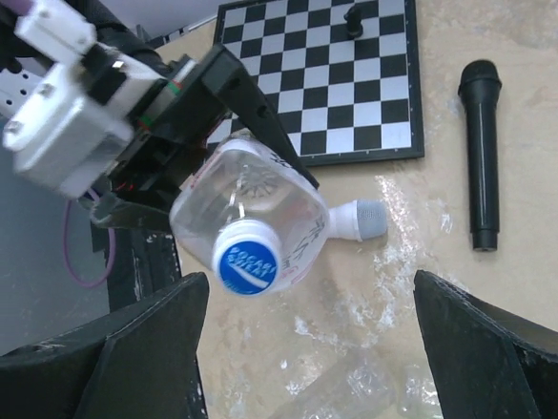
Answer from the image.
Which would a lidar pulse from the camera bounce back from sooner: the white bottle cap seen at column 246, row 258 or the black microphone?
the white bottle cap
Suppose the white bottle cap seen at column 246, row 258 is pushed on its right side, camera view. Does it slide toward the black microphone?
no
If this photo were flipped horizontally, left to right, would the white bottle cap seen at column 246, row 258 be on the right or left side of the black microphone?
right
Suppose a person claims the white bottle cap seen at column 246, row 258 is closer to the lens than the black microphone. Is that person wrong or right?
right
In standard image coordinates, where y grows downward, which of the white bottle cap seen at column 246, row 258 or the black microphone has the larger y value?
the white bottle cap
